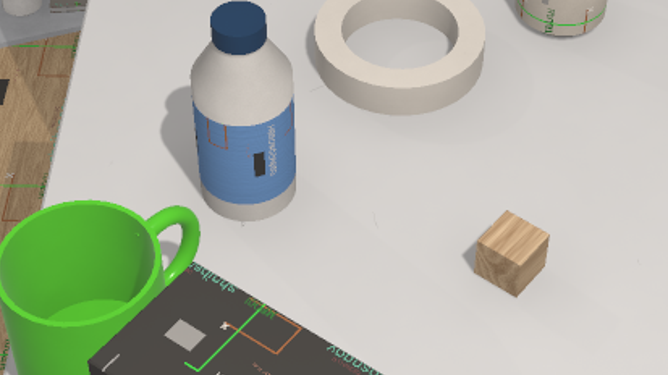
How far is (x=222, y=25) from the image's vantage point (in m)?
0.81

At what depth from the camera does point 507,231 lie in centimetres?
85.2

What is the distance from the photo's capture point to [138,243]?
0.80m

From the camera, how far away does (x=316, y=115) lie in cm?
95.7

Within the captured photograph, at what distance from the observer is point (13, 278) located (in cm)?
79.5

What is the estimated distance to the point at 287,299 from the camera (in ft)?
2.81
